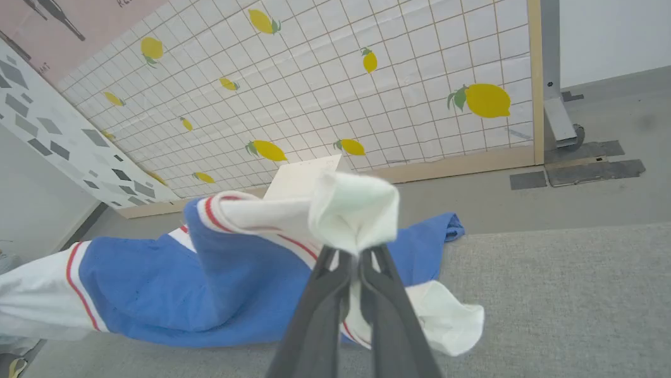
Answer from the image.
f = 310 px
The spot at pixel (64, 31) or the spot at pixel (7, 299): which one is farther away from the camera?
the spot at pixel (64, 31)
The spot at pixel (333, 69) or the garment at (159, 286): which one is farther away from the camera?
the spot at pixel (333, 69)
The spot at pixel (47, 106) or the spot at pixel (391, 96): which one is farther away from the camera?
the spot at pixel (47, 106)
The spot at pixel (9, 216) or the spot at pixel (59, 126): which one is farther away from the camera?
the spot at pixel (9, 216)
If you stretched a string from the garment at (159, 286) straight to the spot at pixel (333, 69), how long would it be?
approx. 550mm
